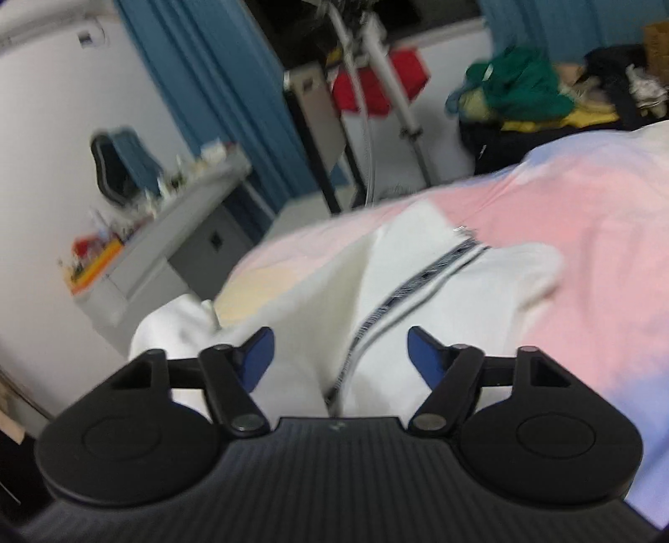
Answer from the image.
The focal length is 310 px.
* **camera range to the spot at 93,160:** 126 cm
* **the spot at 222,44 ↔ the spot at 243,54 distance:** 17 cm
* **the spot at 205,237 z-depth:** 197 cm
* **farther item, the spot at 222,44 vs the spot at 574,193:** the spot at 222,44
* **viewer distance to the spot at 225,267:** 209 cm
